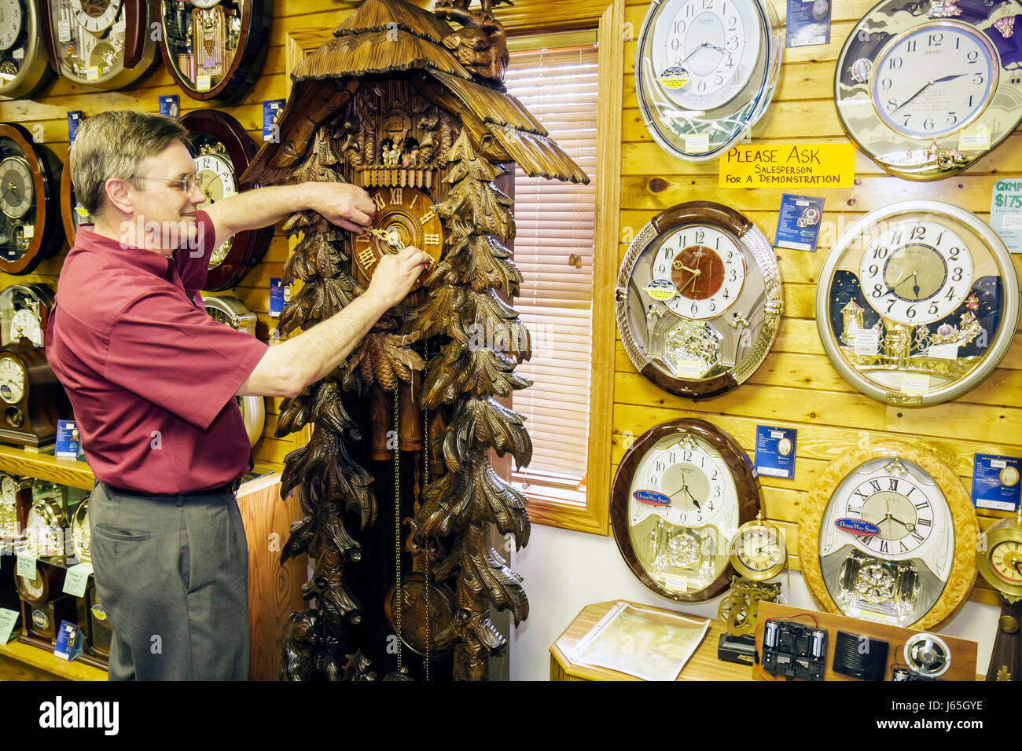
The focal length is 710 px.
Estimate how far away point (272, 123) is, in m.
2.70
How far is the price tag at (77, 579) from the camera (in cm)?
282.0
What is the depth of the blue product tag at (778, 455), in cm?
200.2
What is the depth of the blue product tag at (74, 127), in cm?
321.7
